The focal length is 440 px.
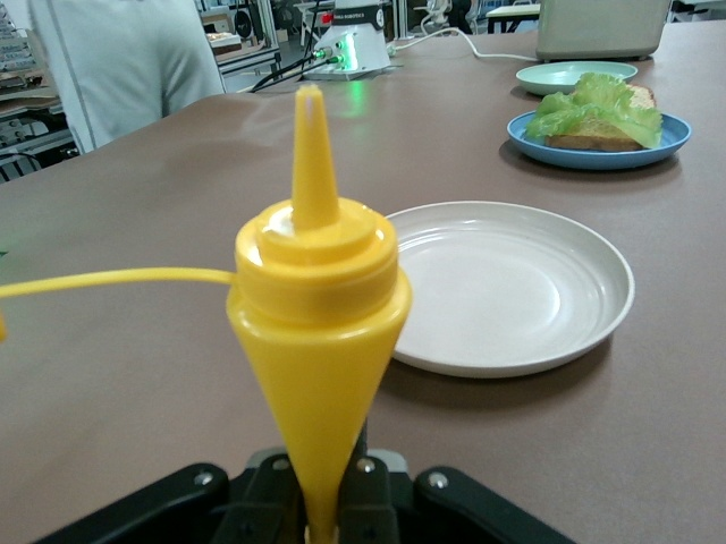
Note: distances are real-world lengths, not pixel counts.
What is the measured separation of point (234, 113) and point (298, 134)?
2.892 ft

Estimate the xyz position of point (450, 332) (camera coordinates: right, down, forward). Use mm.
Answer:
(54, 37, 276)

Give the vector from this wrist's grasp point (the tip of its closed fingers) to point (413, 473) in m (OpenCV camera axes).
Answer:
(0.034, 0.035, 0.044)

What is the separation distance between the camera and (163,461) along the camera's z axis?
228mm

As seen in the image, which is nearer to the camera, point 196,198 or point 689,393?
point 689,393

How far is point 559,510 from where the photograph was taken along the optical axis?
0.617 ft

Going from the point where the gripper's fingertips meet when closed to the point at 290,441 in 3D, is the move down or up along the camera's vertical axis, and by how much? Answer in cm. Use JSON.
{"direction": "up", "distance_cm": 2.1}

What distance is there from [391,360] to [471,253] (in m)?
0.125

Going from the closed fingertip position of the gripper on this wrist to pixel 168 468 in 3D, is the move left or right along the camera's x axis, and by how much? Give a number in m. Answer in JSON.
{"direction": "left", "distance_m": 0.091}

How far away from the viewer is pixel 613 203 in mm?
406

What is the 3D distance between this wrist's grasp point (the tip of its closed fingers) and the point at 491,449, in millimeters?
92

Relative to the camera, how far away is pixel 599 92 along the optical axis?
52.1 centimetres

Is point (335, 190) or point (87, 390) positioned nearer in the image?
point (335, 190)

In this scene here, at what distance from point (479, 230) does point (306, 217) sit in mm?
302

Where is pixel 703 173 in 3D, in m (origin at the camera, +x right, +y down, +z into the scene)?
(0.339, -0.100, 0.436)

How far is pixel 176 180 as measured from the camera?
1.912 ft

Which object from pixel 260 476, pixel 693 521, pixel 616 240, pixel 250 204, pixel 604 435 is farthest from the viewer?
pixel 250 204

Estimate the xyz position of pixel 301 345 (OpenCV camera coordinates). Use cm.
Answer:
(-1.2, 1.4, 8.4)

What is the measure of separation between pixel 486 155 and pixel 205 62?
85.8 cm

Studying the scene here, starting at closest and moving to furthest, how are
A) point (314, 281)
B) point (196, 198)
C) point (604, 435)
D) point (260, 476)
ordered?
1. point (314, 281)
2. point (260, 476)
3. point (604, 435)
4. point (196, 198)

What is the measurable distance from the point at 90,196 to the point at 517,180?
0.533 m

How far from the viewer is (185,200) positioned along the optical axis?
0.522 m

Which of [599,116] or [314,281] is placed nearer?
[314,281]

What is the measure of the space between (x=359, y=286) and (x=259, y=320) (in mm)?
21

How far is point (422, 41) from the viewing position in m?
1.443

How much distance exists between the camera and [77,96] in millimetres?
934

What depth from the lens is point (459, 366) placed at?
22.7 cm
